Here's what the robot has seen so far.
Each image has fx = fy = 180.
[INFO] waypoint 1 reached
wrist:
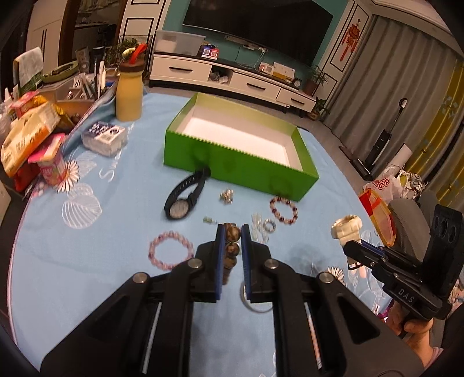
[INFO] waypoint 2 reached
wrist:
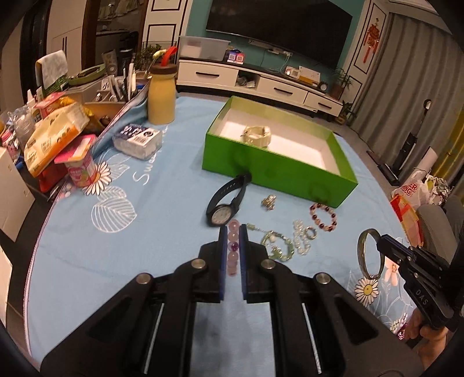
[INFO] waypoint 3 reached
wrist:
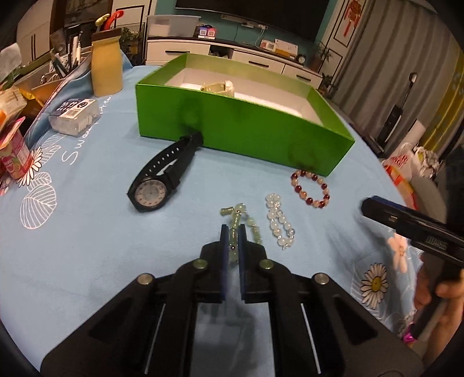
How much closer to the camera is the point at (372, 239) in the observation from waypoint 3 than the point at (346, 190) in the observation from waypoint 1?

26.6cm.

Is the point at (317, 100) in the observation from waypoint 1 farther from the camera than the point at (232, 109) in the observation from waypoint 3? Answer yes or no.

Yes.

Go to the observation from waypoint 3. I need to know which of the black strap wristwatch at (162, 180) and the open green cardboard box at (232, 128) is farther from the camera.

The open green cardboard box.

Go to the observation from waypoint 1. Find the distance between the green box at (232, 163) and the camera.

About 28.7cm.

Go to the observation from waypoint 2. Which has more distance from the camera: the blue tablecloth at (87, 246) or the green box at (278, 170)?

The green box.

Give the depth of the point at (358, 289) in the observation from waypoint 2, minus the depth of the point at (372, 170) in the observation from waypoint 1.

-157.9cm.

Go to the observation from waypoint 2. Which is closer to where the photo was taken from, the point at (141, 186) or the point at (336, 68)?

The point at (141, 186).

